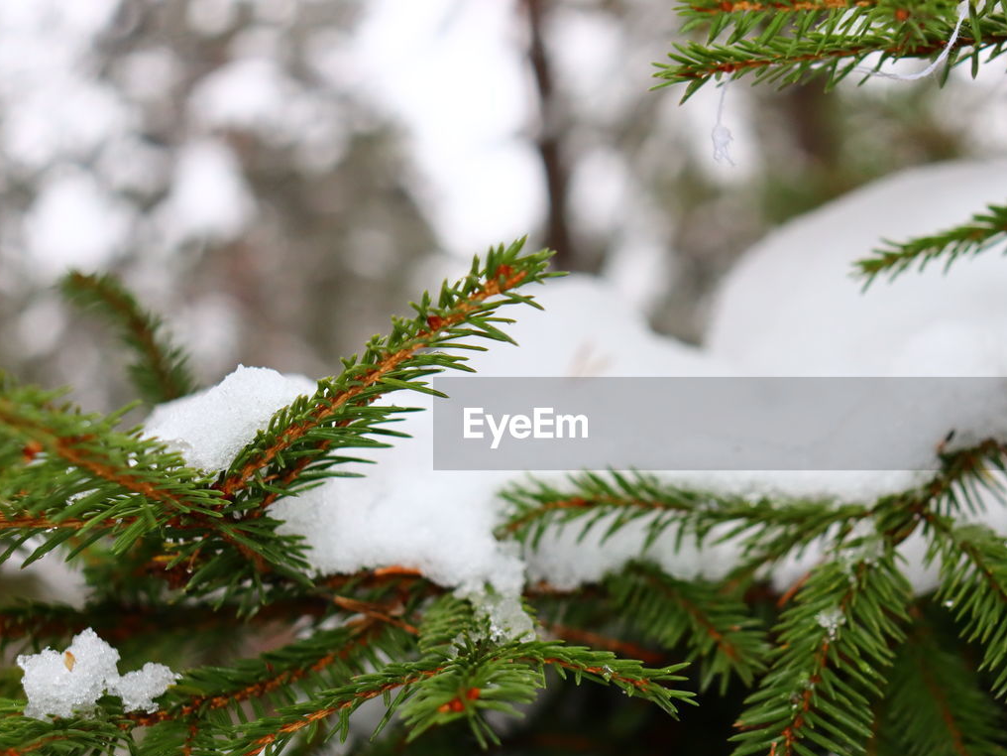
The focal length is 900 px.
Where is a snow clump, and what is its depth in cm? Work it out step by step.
Pixel: (87, 679)
Endpoints: (22, 682), (178, 678)
Size in pixels = √((178 - 22)² + (682 - 678)²) = 156 px
Real size ≈ 4.2 cm
Distance from the camera = focal length · real size / size in pixels = 900 · 4.2 / 156 = 24.2 cm
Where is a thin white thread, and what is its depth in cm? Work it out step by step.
Pixel: (722, 131)
Endpoints: (722, 82), (722, 161)
Size in pixels = 161 - 82 = 79 px
Real size ≈ 2.3 cm
Distance from the camera = focal length · real size / size in pixels = 900 · 2.3 / 79 = 26.2 cm
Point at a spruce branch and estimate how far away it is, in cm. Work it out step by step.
Pixel: (669, 515)
Endpoints: (502, 497), (867, 515)
Size in pixels = √((867 - 502)² + (515 - 497)²) = 365 px
Real size ≈ 12.3 cm
Distance from the camera = focal length · real size / size in pixels = 900 · 12.3 / 365 = 30.3 cm
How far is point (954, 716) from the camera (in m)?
0.290
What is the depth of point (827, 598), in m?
0.269
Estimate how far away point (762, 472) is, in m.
0.322
